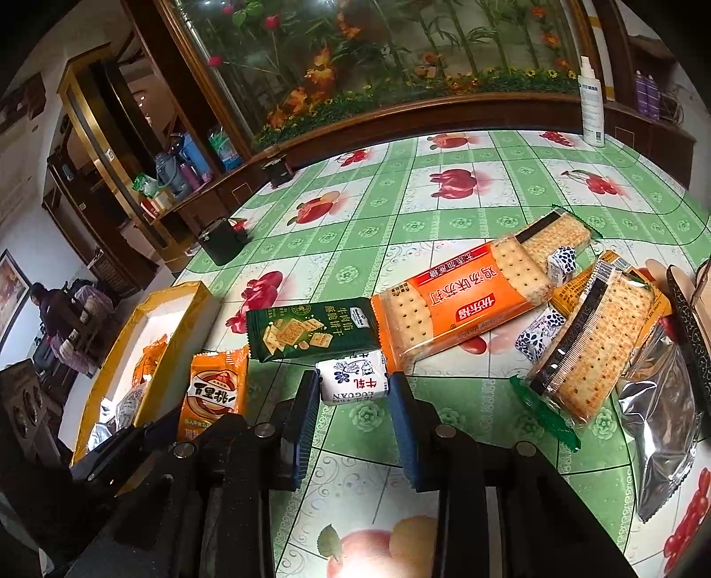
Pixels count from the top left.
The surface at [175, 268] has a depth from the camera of 203 cm.
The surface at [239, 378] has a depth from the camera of 16 cm.
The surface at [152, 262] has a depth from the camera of 308 cm.
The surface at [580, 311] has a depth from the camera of 11 cm.
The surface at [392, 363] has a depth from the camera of 17 cm.
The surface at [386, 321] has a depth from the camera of 19 cm.
